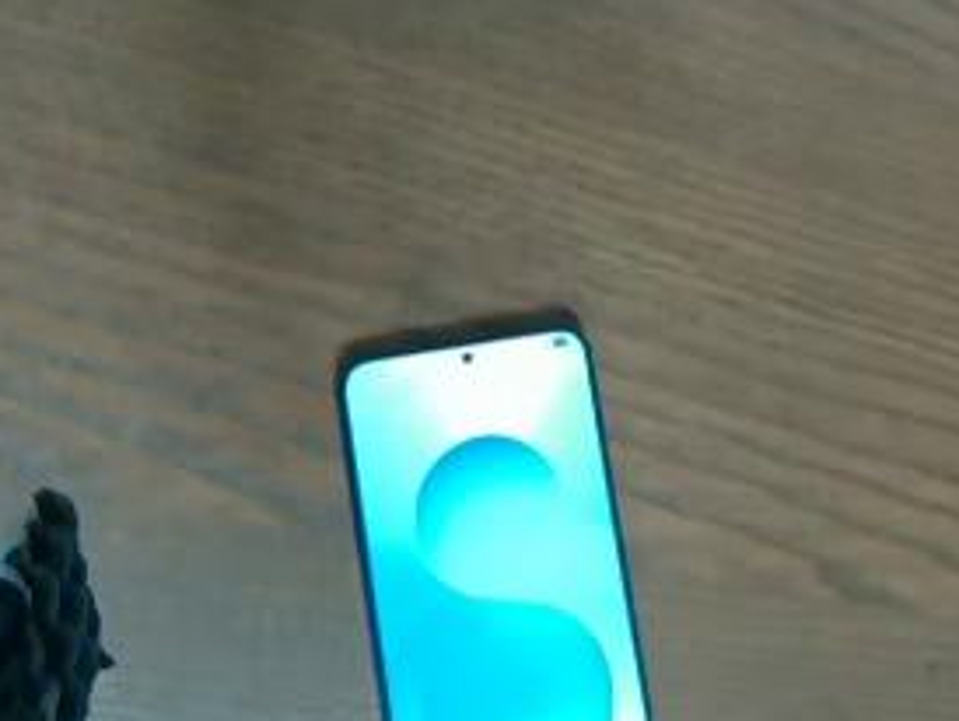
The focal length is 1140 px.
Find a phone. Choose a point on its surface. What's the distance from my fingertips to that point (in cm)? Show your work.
Where the fingertips would meet: pixel (575, 607), depth ≈ 9.5 cm
Phone: pixel (512, 677), depth ≈ 31.3 cm
Ahead = object depth − fingertip depth = 31.3 − 9.5 = 21.8 cm
Right of the fingertips ≈ -1.9 cm
Down from the fingertips ≈ 9.7 cm
Straight-line distance = √(ahead² + right² + down²) = √(21.8² + (-1.9)² + 9.7²) = 23.9 cm
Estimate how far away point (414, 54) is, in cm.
34.7
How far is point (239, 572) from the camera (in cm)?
30.3
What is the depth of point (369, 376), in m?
0.318
